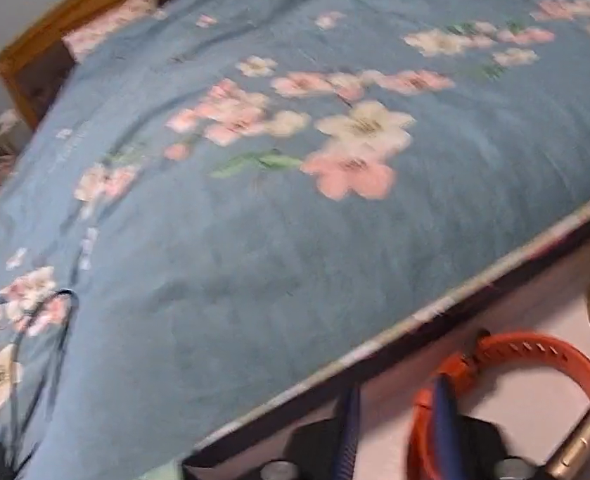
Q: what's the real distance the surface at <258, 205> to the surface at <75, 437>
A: I get 0.253 meters.
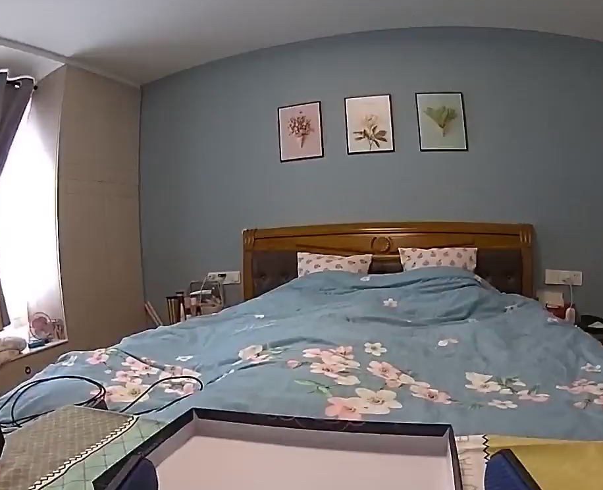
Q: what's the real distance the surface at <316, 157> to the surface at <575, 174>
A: I get 1.655 meters.
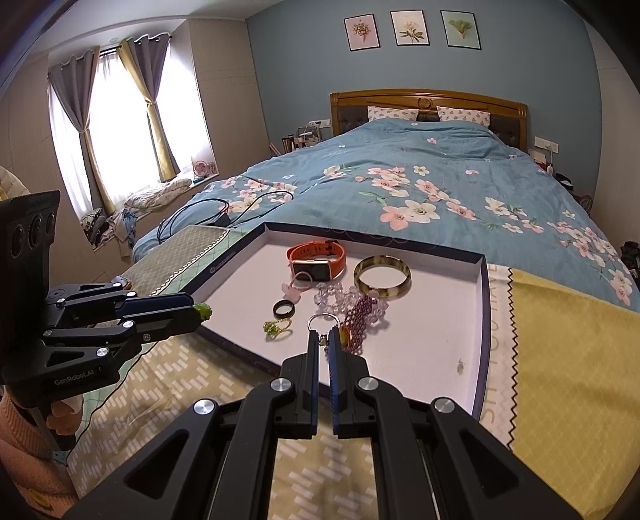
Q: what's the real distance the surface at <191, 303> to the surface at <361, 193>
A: I get 0.504 meters.
